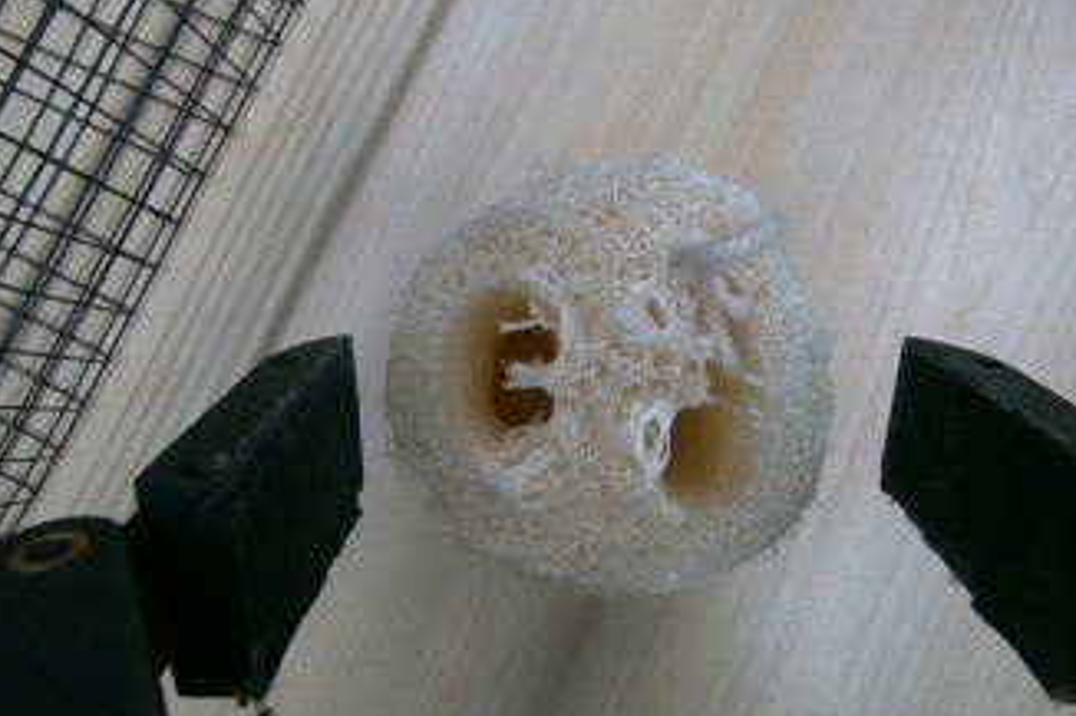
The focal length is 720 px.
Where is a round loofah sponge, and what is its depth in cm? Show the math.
Location: (612, 390)
Edges: (387, 376), (826, 376)
Apparent size = 826 - 387 = 439 px
Actual size ≈ 5.9 cm
Distance from the camera = focal length · actual size / apparent size = 720 · 5.9 / 439 = 9.7 cm
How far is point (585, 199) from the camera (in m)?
0.094
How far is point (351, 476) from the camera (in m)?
0.096
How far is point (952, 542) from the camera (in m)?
0.086
